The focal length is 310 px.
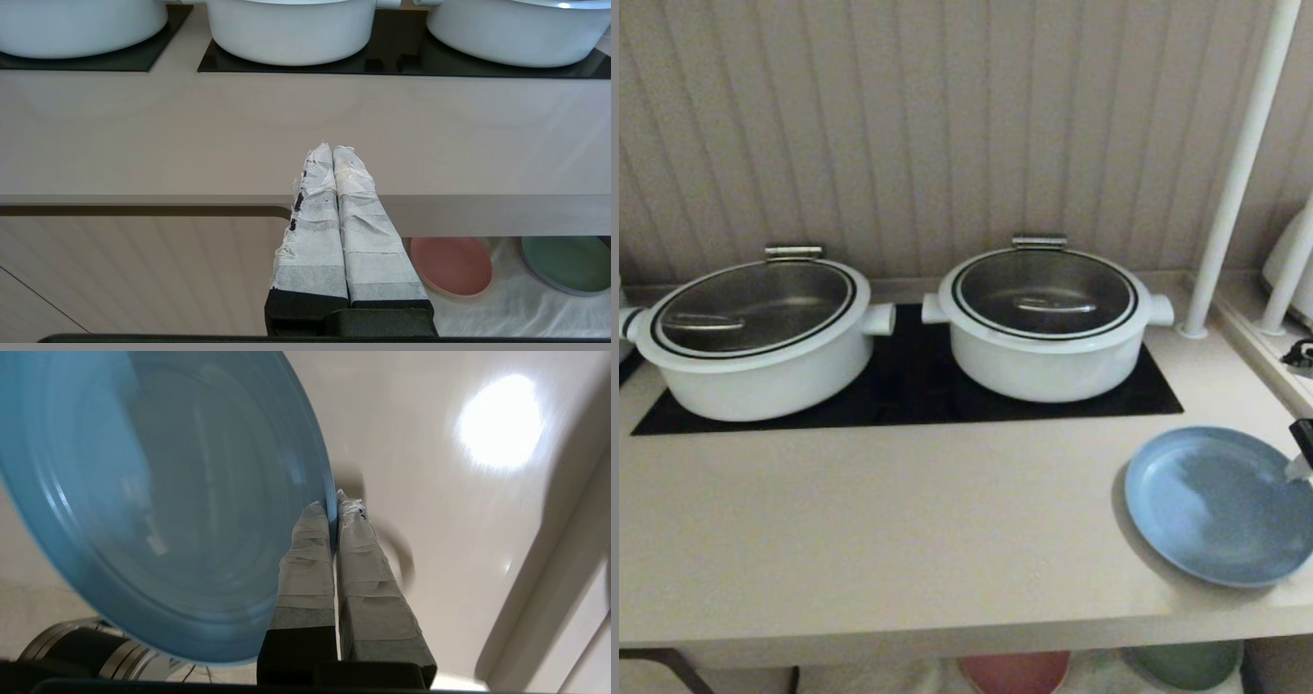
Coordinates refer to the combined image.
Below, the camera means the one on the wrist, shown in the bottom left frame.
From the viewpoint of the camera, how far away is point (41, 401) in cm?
16.9

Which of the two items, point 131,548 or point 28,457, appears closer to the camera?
point 28,457

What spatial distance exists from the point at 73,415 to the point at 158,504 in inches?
2.71

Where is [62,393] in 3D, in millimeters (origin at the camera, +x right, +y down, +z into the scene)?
(-139, -74, 172)

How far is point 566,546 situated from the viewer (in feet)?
0.463

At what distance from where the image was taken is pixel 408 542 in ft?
0.541

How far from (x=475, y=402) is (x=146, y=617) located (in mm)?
227

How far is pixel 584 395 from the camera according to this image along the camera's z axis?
128 mm

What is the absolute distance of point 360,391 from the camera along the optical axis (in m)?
0.141

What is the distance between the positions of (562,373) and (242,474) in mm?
156

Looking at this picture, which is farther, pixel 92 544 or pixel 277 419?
pixel 92 544

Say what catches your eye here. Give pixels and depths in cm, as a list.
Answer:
- plate [157,504]: 20.4 cm
- glossy counter [430,494]: 15.4 cm

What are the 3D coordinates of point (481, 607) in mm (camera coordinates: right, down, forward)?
(98, 47, 172)

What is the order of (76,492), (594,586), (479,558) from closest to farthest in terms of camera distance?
(594,586)
(479,558)
(76,492)

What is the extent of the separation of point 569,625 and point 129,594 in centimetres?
25.2

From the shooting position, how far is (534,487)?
144 mm

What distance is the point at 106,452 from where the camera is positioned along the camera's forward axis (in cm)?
19.1

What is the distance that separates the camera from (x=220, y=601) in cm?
20.3
